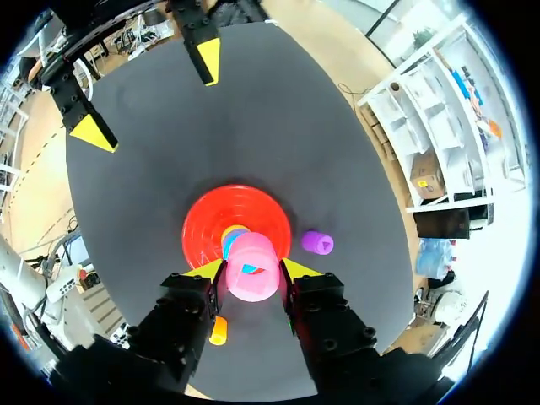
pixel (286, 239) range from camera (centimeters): 27
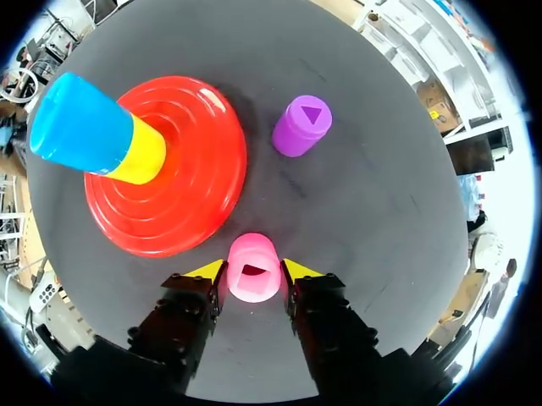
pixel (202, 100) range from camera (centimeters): 13
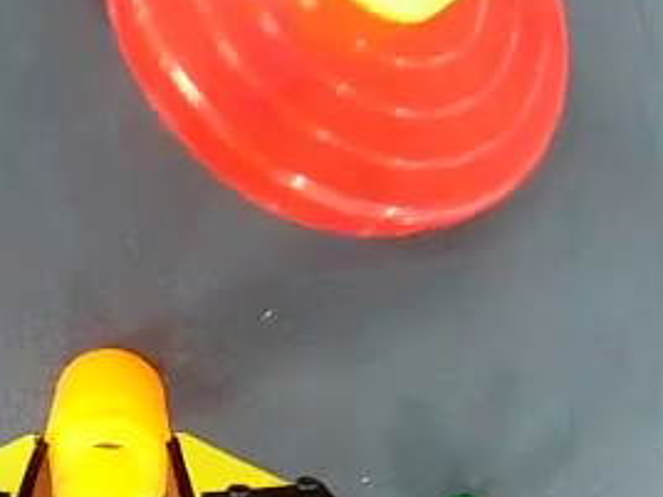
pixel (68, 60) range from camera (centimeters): 13
